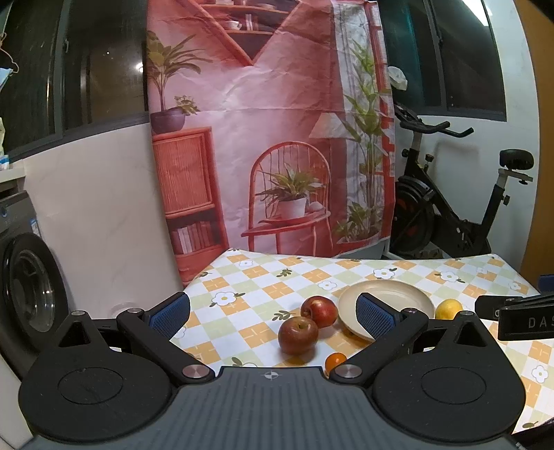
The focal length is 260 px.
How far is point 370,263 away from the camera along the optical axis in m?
0.672

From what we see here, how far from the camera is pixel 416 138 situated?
1282 mm

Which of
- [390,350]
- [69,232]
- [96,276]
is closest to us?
[390,350]

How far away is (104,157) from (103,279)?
1.967 feet

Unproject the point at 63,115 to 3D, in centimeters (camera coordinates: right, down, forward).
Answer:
(-106.5, -60.7, 89.5)

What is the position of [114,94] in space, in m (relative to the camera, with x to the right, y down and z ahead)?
(-0.817, -0.726, 1.022)

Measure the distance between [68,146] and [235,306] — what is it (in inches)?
41.73

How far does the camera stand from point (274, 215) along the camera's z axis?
110.7 centimetres

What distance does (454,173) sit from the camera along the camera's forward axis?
1346mm

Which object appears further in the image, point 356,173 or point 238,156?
point 356,173

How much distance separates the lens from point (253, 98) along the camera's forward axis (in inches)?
35.89

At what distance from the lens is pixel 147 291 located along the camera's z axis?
1221 mm

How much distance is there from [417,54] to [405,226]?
139.2 centimetres

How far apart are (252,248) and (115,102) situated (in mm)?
1041

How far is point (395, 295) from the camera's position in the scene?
0.508m

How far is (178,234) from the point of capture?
92.6cm

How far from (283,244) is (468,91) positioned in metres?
1.594

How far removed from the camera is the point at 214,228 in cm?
98.9

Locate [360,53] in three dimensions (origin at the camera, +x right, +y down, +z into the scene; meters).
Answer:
(0.471, -0.953, 1.062)

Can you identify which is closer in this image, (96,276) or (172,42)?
(172,42)

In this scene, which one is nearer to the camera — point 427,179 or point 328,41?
point 328,41

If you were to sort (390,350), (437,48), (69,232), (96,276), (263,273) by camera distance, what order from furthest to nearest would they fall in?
1. (437,48)
2. (96,276)
3. (69,232)
4. (263,273)
5. (390,350)

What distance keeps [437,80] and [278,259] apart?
5.747 feet
